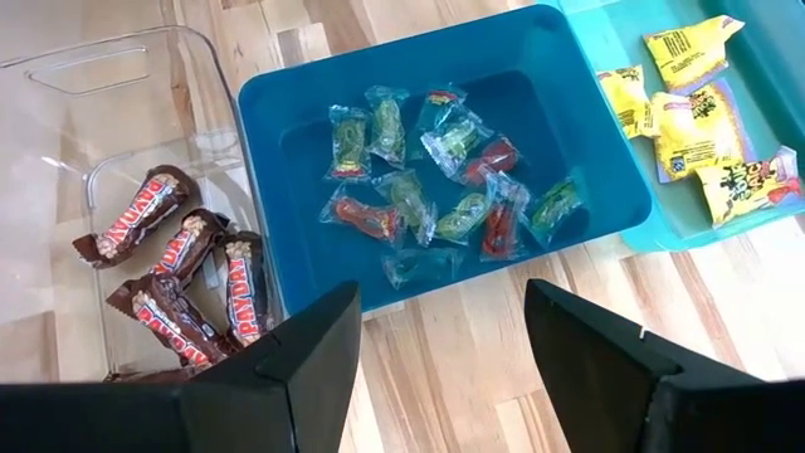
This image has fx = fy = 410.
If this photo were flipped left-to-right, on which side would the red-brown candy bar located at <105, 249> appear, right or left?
right
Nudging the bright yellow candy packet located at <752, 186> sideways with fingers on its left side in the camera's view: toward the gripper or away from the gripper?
away from the gripper
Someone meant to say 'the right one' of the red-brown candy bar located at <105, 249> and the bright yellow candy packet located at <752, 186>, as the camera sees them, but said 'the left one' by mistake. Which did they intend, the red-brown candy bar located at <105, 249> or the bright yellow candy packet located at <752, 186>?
the bright yellow candy packet
